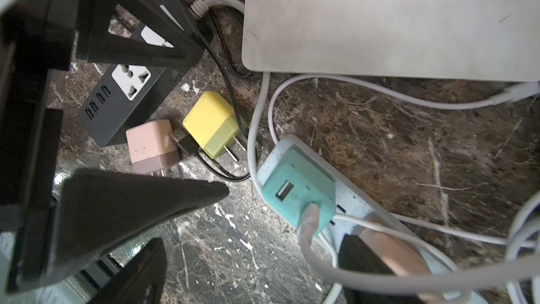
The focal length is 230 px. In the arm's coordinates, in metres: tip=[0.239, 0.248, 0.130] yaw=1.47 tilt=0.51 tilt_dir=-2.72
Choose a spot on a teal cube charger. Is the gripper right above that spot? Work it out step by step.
Teal cube charger: at (299, 184)
Where the gripper would land: (273, 209)
Gap right in the picture: about 0.015 m
Gap up in the picture: about 0.016 m
Picture right, in the arm's axes = (cos(yaw), sin(yaw)) = (cos(1.47), sin(1.47)) = (0.101, 0.995)
Picture up, in the arm's axes = (-sin(yaw), cos(yaw)) = (-0.995, 0.101)
Move = gap right * picture right + gap up * picture up = 0.015 * (0.101, 0.995) + 0.016 * (-0.995, 0.101) = (-0.014, 0.017) m
Target = tip + move = (0.239, 0.248) + (-0.014, 0.017) = (0.225, 0.265) m
Distance to move = sqrt((-0.014)^2 + 0.017^2) = 0.022 m
Lined up (within 0.02 m)? 0.022 >= 0.02, so no
